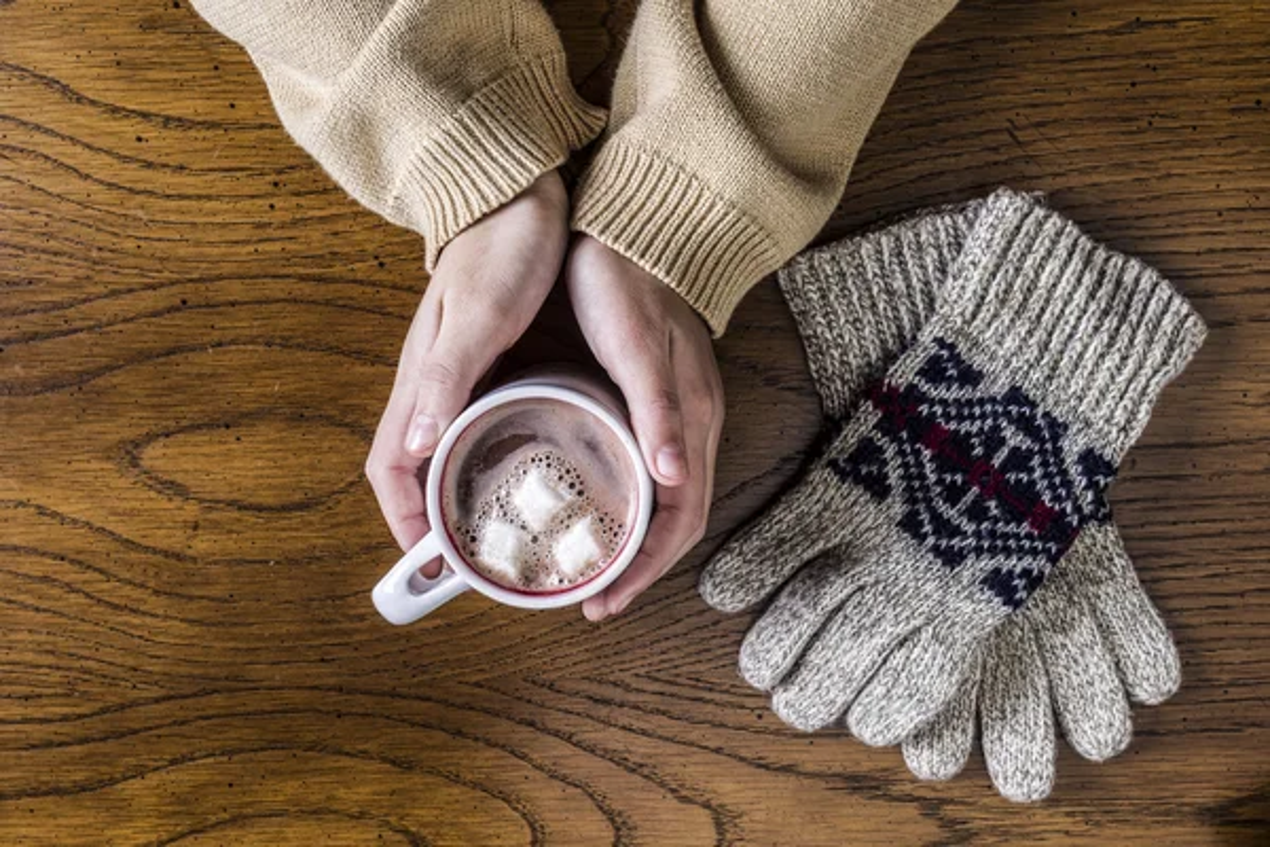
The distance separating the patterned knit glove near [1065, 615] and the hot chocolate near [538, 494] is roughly 0.27 m.
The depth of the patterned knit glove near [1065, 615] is 0.72 m.
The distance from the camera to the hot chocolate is 0.59 m.
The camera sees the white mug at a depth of 0.58 m.
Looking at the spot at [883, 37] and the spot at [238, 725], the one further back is the spot at [238, 725].
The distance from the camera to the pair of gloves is 0.71 m.
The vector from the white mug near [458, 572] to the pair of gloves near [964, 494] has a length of 0.25 m.
